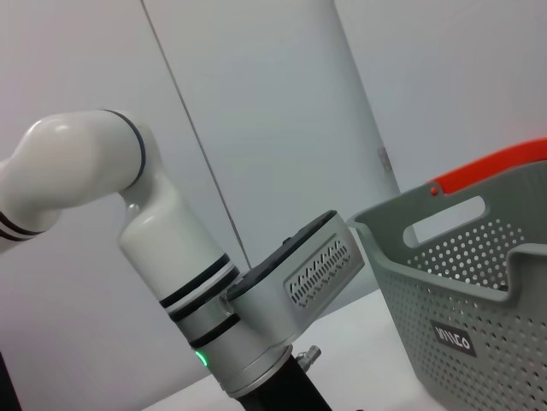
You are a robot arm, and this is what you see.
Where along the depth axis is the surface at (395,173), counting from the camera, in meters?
0.912 meters
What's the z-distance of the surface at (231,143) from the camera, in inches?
34.1 inches
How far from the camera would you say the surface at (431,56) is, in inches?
28.3 inches
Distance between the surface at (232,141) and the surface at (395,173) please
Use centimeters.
29.0 centimeters
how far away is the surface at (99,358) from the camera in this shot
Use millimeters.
833 millimeters
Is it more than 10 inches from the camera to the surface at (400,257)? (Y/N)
Y
